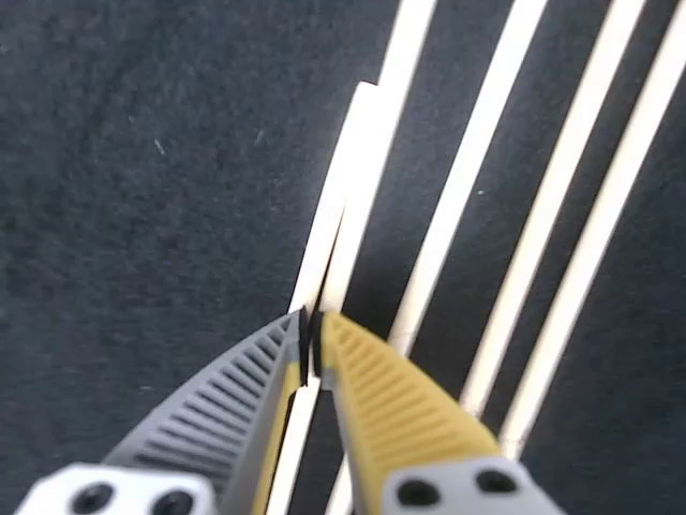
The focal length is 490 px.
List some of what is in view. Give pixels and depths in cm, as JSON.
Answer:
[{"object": "black table", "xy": [140, 161], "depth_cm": 10.6}]

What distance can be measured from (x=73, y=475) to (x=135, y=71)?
74 mm

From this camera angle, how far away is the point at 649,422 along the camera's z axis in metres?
0.143

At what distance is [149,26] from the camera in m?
0.096

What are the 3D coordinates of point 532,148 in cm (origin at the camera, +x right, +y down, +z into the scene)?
(4.4, -2.3, 10.8)

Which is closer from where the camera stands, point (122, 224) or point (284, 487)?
point (122, 224)

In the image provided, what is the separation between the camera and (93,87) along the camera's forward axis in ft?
0.327

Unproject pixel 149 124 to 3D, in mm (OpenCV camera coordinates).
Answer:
(-38, -27, 103)

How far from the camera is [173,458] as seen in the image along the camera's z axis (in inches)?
3.19

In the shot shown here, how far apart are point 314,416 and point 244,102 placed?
8.5cm

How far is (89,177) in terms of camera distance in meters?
0.107

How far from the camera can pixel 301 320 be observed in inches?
4.72

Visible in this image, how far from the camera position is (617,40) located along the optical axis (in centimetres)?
9.9

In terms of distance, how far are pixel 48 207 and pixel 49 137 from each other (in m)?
0.016

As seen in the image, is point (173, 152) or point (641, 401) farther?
point (641, 401)

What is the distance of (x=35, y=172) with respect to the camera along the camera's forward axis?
106mm

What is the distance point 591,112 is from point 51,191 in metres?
0.118
